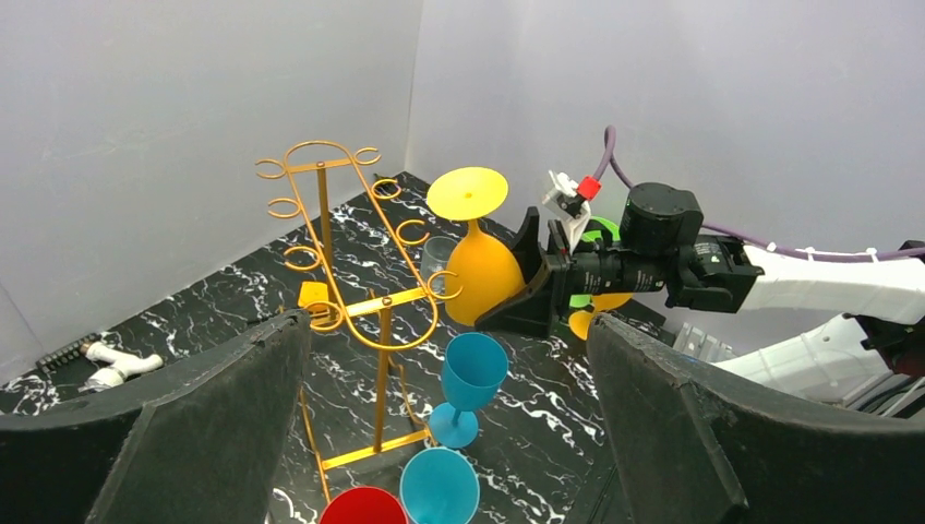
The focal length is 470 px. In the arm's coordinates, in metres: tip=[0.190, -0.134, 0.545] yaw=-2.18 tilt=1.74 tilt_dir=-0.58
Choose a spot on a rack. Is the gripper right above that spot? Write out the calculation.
Rack: pixel (384, 377)
Spot straight below the gripper: below the image
Offset right in the image ≈ -0.014 m
Offset up in the image ≈ 0.201 m
Image right, in the arm's axes = (cos(yaw), sin(yaw)) = (cos(-2.18), sin(-2.18)) = (-0.572, -0.820)
Image up, in the arm's axes = (-sin(yaw), cos(yaw)) = (0.820, -0.572)
Move = offset right × image right + offset up × image up = -0.014 × (-0.572, -0.820) + 0.201 × (0.820, -0.572) = (0.173, -0.103) m
Target = tip + move = (0.190, -0.134) + (0.173, -0.103) = (0.363, -0.237) m
Distance to move = √(0.173² + (-0.103)²) = 0.201 m
Lined up (within 0.02 m)? 0.201 ≥ 0.02, so no
